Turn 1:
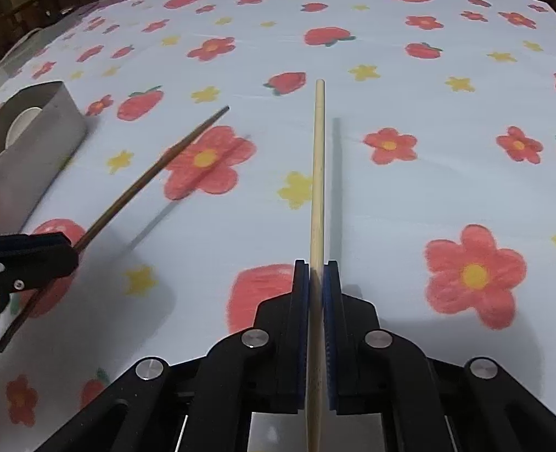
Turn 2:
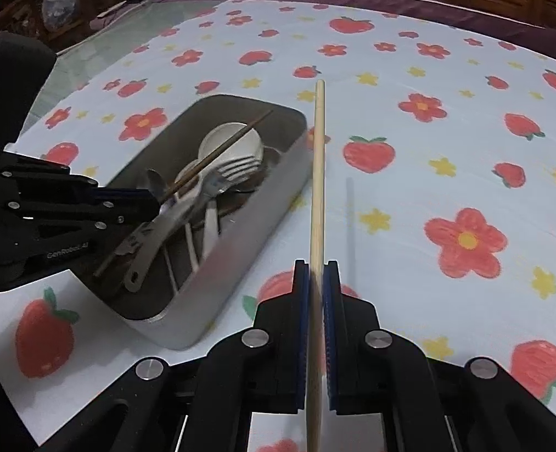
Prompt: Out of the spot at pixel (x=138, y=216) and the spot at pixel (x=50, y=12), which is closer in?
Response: The spot at pixel (x=138, y=216).

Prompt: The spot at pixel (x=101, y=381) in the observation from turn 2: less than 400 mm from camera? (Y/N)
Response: Y.

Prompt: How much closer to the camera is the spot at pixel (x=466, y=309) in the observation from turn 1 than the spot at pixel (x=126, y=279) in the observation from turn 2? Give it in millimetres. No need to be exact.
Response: 107 mm.

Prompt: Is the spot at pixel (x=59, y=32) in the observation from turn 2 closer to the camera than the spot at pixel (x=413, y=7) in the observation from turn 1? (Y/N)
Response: N.

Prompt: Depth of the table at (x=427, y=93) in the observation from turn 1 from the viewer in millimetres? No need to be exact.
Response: 226 mm.

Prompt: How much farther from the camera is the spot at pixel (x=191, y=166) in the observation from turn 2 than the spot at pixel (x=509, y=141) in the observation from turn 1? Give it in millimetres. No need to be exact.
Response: 126 mm.

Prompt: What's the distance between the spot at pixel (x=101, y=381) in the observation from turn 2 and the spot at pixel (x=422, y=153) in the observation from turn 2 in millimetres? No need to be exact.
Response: 340 mm.

